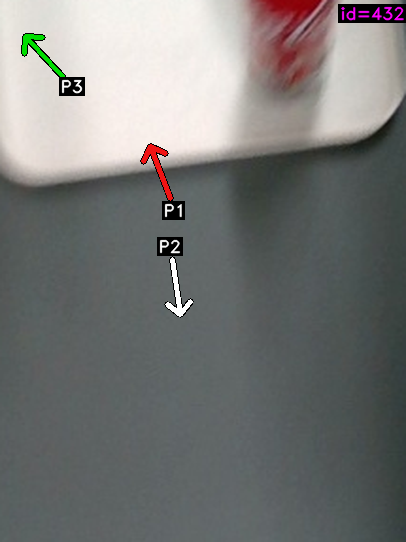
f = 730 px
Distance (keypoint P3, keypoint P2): 20.7 centimetres
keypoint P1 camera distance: 48.7 centimetres
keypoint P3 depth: 50.3 centimetres
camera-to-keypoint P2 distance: 47.4 centimetres
